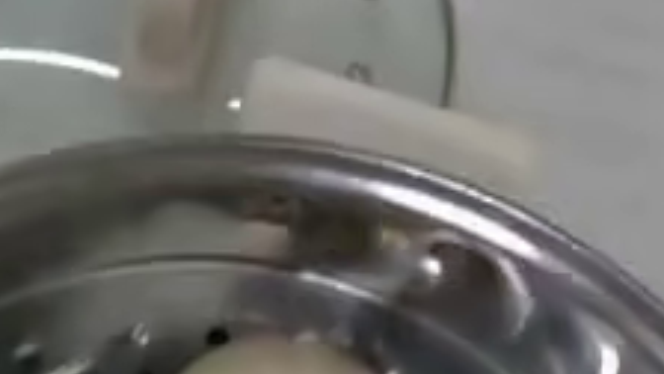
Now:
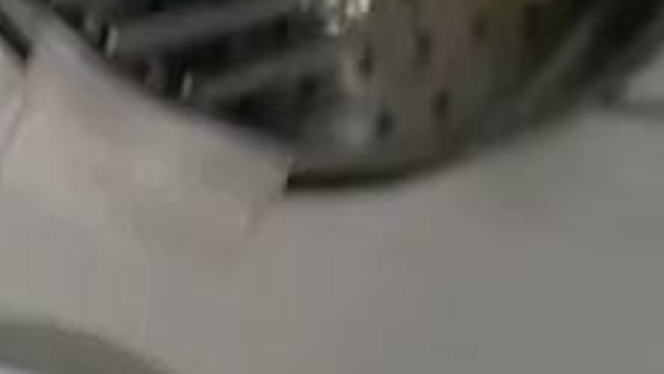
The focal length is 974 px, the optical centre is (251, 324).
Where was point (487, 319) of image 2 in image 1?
out of view
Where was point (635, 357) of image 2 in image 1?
out of view
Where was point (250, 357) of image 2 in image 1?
out of view
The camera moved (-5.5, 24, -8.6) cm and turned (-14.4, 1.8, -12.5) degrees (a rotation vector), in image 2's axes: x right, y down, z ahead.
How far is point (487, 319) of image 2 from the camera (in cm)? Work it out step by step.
In image 1: out of view, so can't triangulate
Depth by eye ≈ 53.3 cm
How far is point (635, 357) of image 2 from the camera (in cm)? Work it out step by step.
In image 1: out of view, so can't triangulate
Depth by eye ≈ 55.2 cm
